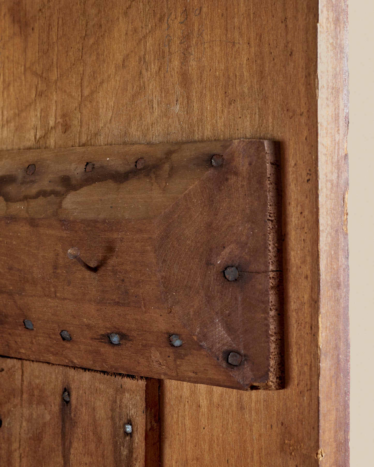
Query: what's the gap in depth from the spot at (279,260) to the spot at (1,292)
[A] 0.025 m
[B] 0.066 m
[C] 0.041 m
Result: B
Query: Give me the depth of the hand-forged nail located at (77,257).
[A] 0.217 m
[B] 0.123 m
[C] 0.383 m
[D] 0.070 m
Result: C
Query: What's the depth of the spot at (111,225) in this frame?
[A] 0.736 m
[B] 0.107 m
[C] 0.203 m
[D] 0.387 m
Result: D
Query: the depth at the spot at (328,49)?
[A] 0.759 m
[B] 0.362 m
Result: B
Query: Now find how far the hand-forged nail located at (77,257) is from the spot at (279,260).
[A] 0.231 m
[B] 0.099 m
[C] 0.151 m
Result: B
